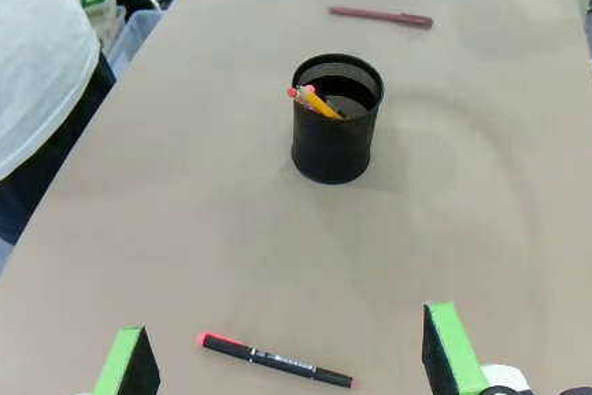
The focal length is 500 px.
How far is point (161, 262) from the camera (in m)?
0.455
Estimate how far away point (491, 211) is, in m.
0.474
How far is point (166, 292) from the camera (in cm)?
43.9
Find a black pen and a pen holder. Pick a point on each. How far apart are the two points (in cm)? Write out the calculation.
Black pen: at (210, 340), depth ≈ 40.4 cm
Pen holder: at (330, 146), depth ≈ 44.8 cm
Gap in the image plane ≈ 19.7 cm
Depth gap = 44.8 - 40.4 = 4.4 cm
Straight-line distance = √(gap in the image plane² + depth gap²) = √(19.7² + 4.4²) = 20.2 cm
